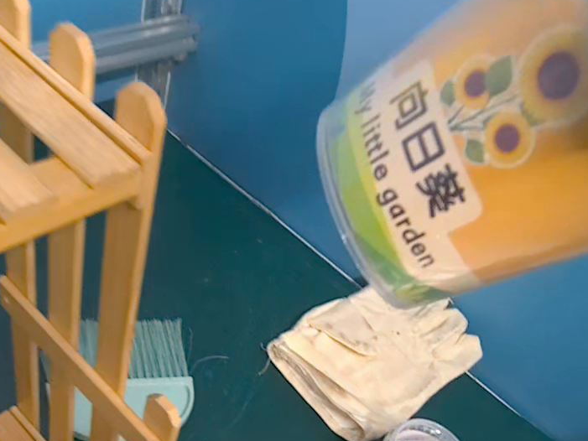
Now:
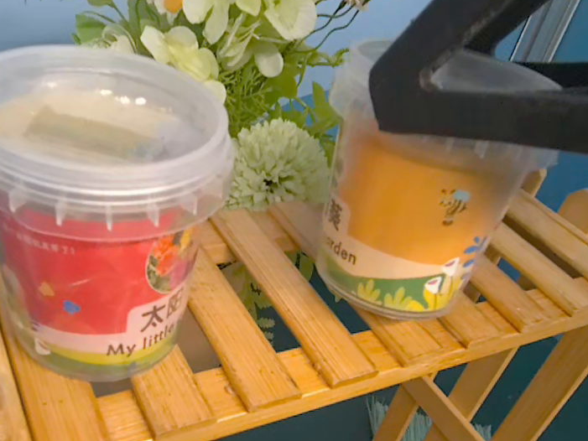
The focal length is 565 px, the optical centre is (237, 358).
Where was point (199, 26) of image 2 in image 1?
out of view
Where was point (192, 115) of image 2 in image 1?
out of view
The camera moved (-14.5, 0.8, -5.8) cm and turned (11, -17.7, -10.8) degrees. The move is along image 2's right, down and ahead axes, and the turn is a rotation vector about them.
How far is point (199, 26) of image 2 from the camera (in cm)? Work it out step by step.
In image 1: out of view, so can't triangulate
Depth by eye ≈ 30.4 cm
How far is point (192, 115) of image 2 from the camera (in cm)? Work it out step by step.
In image 1: out of view, so can't triangulate
Depth by eye ≈ 15.0 cm
